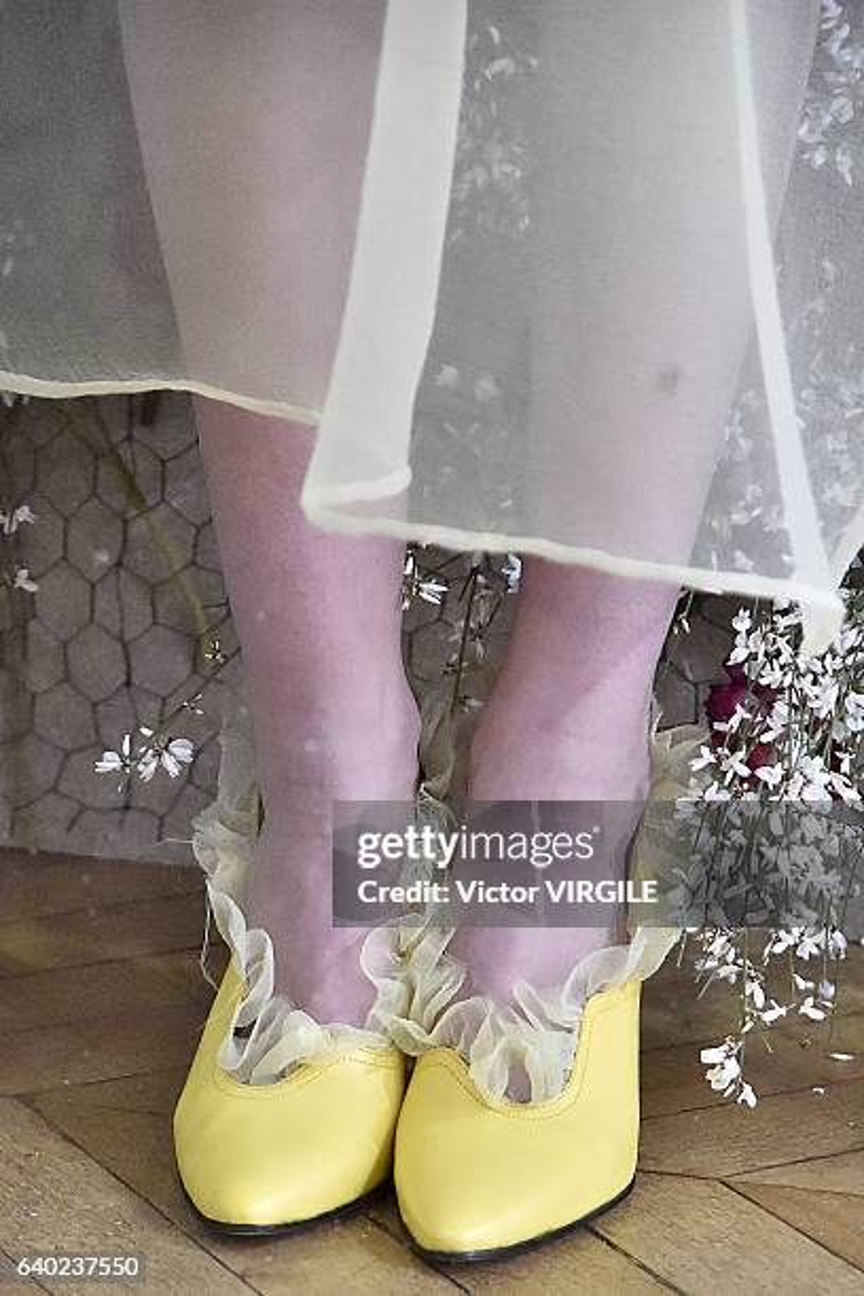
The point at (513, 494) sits 96 centimeters from the camera.
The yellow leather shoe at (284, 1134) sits 109 centimeters from the camera.
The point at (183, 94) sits 100 centimeters from the camera.
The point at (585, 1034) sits 112 centimeters from the camera.
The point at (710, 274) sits 95 centimeters from the camera.
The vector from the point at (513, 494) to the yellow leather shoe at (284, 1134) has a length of 29 centimeters.
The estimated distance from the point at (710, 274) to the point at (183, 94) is 20 centimeters.
